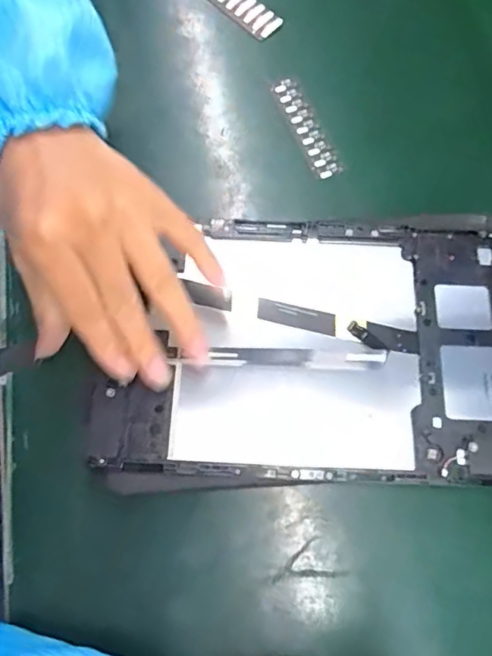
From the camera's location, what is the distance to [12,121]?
250mm

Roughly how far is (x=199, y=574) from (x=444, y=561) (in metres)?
0.13

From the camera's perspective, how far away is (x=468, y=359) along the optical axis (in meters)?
0.29

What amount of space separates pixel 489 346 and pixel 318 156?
173mm

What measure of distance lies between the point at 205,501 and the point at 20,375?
14.5 centimetres

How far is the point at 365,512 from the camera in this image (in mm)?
286

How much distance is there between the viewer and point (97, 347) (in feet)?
0.83

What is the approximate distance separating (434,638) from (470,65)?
701mm

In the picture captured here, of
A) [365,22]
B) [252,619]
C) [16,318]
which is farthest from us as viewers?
[365,22]

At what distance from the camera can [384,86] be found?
79.3cm

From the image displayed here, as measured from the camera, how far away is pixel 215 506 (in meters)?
0.29

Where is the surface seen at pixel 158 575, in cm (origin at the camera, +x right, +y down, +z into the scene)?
(-4.8, 13.4, 28.4)

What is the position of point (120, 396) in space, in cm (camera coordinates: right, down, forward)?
(-6.9, 3.7, 28.5)

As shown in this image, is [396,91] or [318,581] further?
[396,91]

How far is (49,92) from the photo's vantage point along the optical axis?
9.80 inches

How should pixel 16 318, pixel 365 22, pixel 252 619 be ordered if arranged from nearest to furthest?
pixel 252 619 < pixel 16 318 < pixel 365 22

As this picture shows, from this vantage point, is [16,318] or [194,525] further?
[16,318]

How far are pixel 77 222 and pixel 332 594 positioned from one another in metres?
0.23

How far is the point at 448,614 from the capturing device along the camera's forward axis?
0.27m

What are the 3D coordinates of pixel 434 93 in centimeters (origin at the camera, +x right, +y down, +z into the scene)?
(28.0, -35.1, 74.8)

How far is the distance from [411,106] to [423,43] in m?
0.09

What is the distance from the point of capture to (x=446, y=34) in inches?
27.21

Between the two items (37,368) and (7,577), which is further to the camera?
(37,368)
